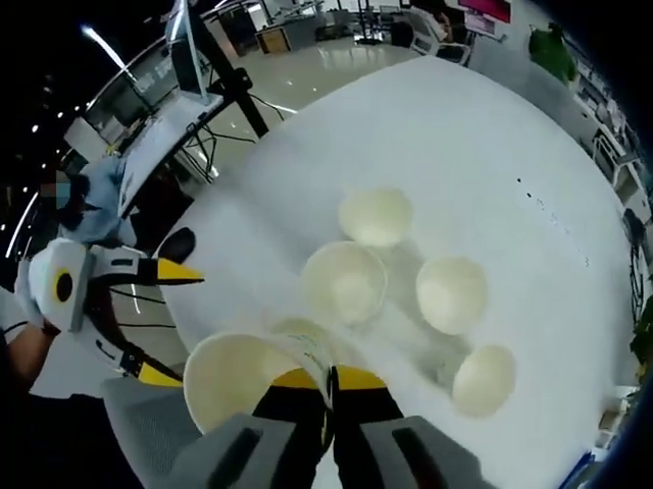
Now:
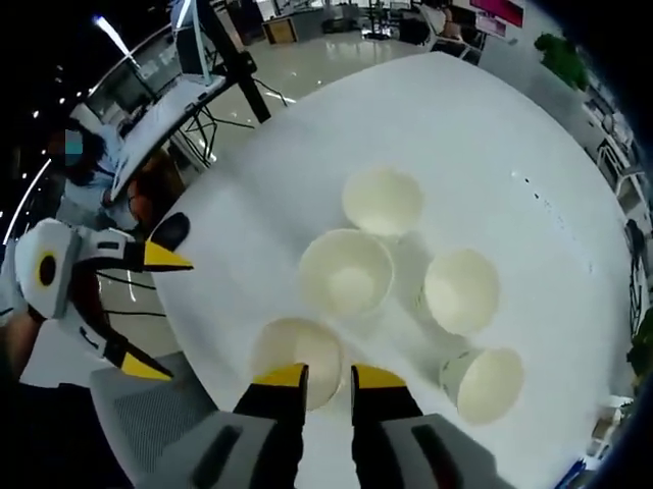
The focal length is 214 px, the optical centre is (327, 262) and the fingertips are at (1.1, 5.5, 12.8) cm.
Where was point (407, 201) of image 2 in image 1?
[398, 212]
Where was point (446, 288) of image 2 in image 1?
[437, 291]
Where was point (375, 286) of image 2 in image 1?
[370, 292]
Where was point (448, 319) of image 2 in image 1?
[441, 321]
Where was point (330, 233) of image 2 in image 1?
[327, 246]
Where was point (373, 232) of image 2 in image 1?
[368, 244]
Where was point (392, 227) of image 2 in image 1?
[385, 238]
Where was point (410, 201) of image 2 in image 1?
[401, 212]
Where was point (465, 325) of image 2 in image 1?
[458, 326]
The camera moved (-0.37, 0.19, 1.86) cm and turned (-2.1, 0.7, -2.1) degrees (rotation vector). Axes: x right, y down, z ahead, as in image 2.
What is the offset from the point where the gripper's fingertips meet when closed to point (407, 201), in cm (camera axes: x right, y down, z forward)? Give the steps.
Same point in image 1: (398, 212)
Lens distortion: small
With the camera's turn undone = (398, 212) rotated by (2.1, -0.7, 2.1) degrees = (398, 206)
Shift in x = 398 - 407 = -9 px, too small to triangulate
Estimated depth ~ 17.6 cm
Right of the camera ~ 7.1 cm
Down from the camera ~ -5.5 cm
From the fingertips = (right, down, depth) - fingertips = (7.1, -5.5, 17.6) - (1.1, 5.5, 12.8) = (6.0, -11.0, 4.8) cm
If I closed now, would that point be between the fingertips? no
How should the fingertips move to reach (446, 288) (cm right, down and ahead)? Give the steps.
Same point in image 1: (437, 291)
Lens distortion: too large to triangulate
Estimated depth ~ 15.0 cm
Right of the camera ~ 9.4 cm
Down from the camera ~ 2.1 cm
From the fingertips = (right, down, depth) - fingertips = (9.4, 2.1, 15.0) - (1.1, 5.5, 12.8) = (8.3, -3.4, 2.2) cm
If I closed now, would that point be between the fingertips? no
